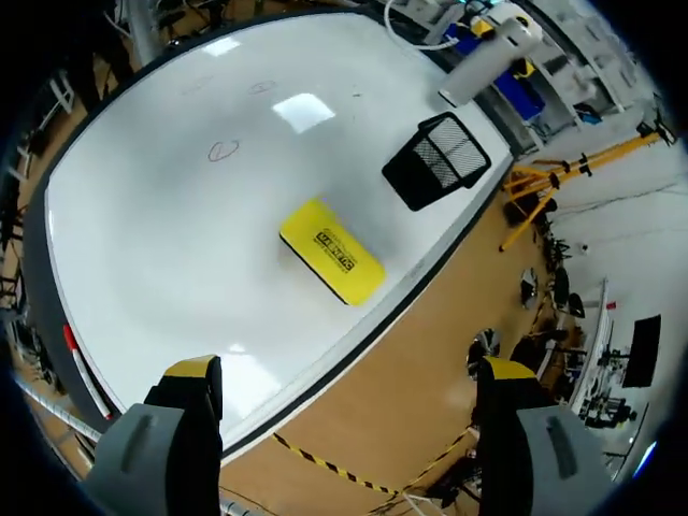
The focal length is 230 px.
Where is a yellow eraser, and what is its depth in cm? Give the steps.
Location: (352, 273)
Edge pixels: (294, 211), (372, 293)
Apparent size = √((372 − 294)² + (293 − 211)²) = 113 px
True size ≈ 10.9 cm
Distance from the camera = focal length × true size ÷ apparent size = 230 × 10.9 ÷ 113 = 22.2 cm
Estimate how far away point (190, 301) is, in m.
0.190
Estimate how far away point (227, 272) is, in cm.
20.6
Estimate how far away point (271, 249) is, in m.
0.222
